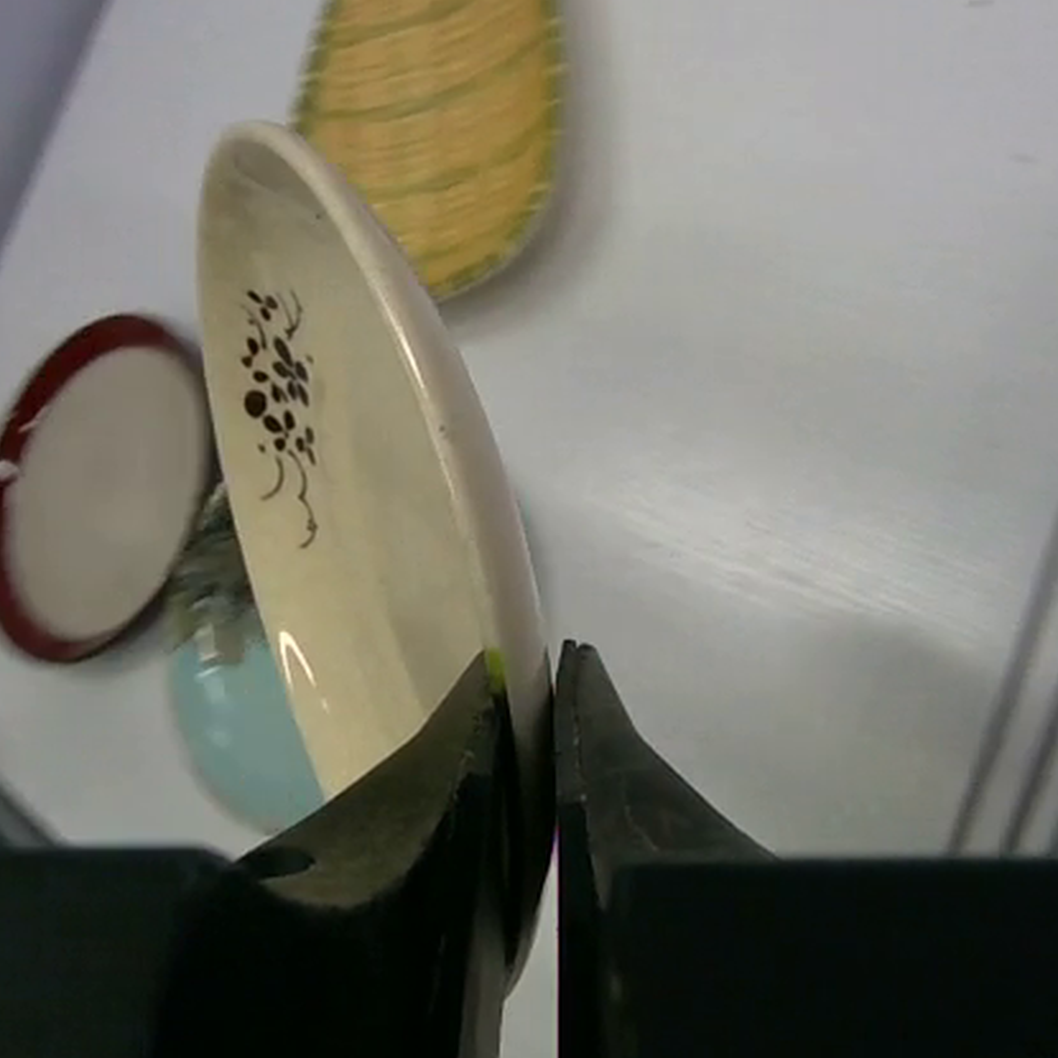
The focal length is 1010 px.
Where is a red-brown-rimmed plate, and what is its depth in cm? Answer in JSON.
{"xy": [98, 460], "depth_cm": 59.2}
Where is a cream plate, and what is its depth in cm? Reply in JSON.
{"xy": [381, 541], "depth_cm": 19.8}
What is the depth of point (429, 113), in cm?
50.5
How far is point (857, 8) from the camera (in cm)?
40.6
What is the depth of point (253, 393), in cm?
21.6
